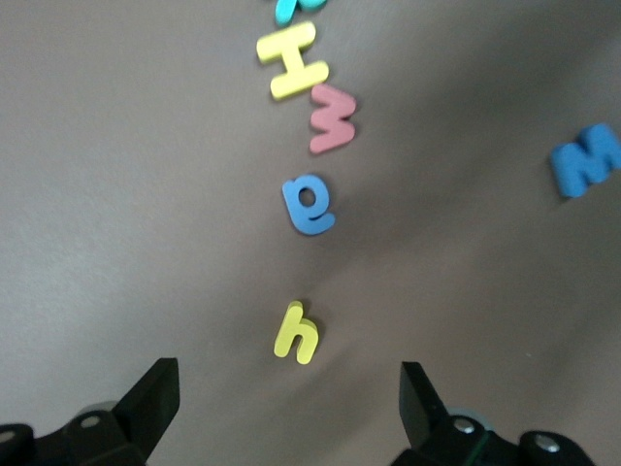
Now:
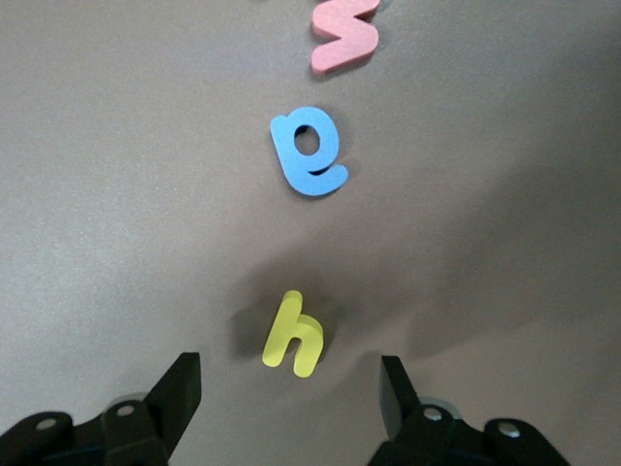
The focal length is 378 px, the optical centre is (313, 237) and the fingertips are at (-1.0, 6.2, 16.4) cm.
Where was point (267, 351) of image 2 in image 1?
[277, 346]
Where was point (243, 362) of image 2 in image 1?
[257, 355]
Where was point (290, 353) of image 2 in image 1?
[294, 346]
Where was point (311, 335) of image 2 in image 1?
[310, 333]
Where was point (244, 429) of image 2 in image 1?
[257, 408]
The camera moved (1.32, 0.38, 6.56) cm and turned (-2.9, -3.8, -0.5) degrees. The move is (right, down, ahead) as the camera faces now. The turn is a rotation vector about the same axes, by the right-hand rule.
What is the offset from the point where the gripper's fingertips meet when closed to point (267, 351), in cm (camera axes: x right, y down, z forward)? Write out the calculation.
Same point in image 1: (277, 346)
Lens distortion: small
Without the rotation = (277, 346) rotated by (2.9, 3.8, 0.5) degrees = (302, 325)
Disparity in x = 302 - 267 = 35 px
Pixels from centre = 302 - 313 = -11 px
Depth = (focal length * move right - pixels from centre * move ahead) / disparity = (378 * 1.32 - (-11) * 6.56) / 35 = (498.96 - (-72.16)) / 35 = 571.12 / 35 = 16.3 cm
Right of the camera = (x - centre x) * depth / focal length = (267 - 313) * 16.3 / 378 = -2.0 cm
Down from the camera = (y - centre y) * depth / focal length = (351 - 237) * 16.3 / 378 = 4.9 cm
From the fingertips = (right, down, depth) - fingertips = (-2.0, 4.9, 16.3) - (-1.0, 6.2, 16.4) = (-1.0, -1.3, -0.1) cm
Would the fingertips close on that exact spot? maybe
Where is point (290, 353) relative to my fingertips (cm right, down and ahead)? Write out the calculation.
Same point in image 1: (294, 346)
Lens distortion: small
Without the rotation = (294, 346) rotated by (2.9, 3.8, 0.5) degrees = (318, 325)
Disparity in x = 318 - 290 = 28 px
Pixels from centre = 318 - 313 = 5 px
Depth = (focal length * move right - pixels from centre * move ahead) / disparity = (378 * 1.32 - 5 * 6.56) / 28 = (498.96 - 32.8) / 28 = 466.16 / 28 = 16.6 cm
Right of the camera = (x - centre x) * depth / focal length = (290 - 313) * 16.6 / 378 = -1.0 cm
Down from the camera = (y - centre y) * depth / focal length = (353 - 237) * 16.6 / 378 = 5.1 cm
From the fingertips = (right, down, depth) - fingertips = (-1.0, 5.1, 16.6) - (-1.0, 6.2, 16.4) = (0.0, -1.1, 0.2) cm
Would the fingertips close on that exact spot? maybe
